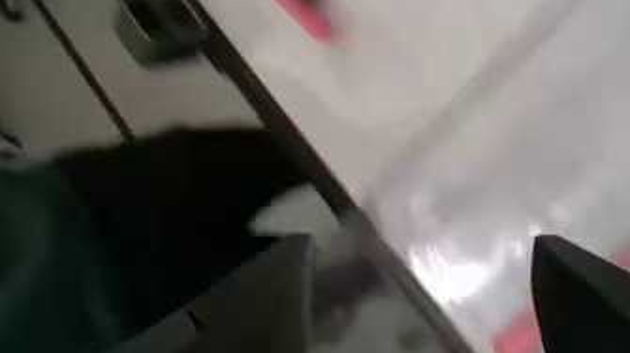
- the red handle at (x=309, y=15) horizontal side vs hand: left
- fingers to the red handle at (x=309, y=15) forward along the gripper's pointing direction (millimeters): 255
